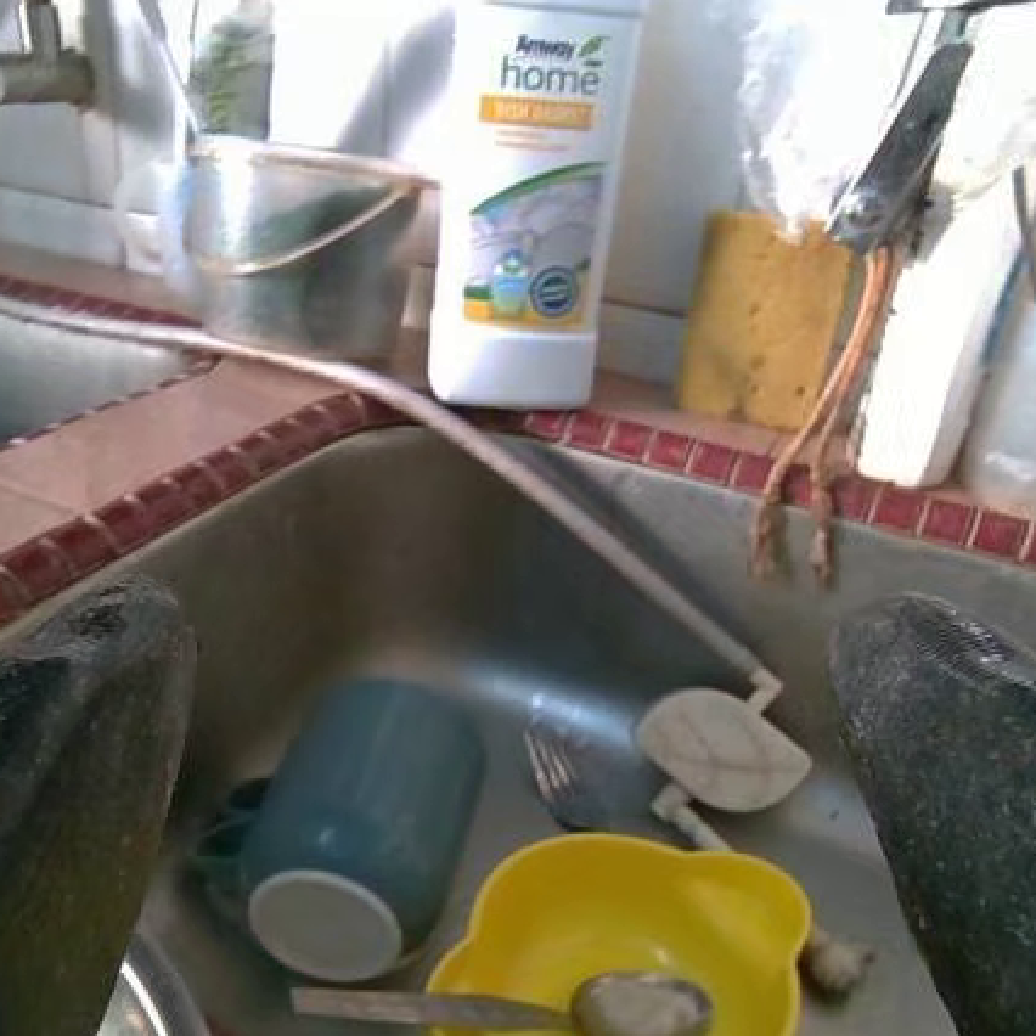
[request] What is the depth value of the blue cup @ (348,857)?
[reply] 34.2 cm
[request] Grasp planning: width of the blue cup @ (348,857)?
[reply] 7.7 cm
[request] Next: overall length of the blue cup @ (348,857).
[reply] 12.3 cm
[request] What is the distance between the yellow bowl @ (572,910) and the spoon @ (640,1020), measured point to point?
[reply] 4.7 cm
[request] Work out how far the yellow bowl is from the camera's viewpoint.
[reply] 36.0 cm
